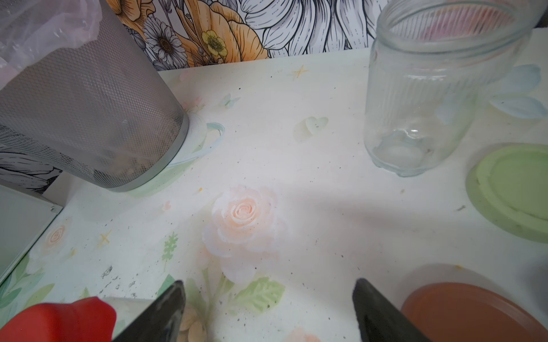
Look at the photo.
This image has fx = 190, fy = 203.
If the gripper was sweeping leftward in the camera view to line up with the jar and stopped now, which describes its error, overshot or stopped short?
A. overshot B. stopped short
A
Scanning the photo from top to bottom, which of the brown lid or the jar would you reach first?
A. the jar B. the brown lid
A
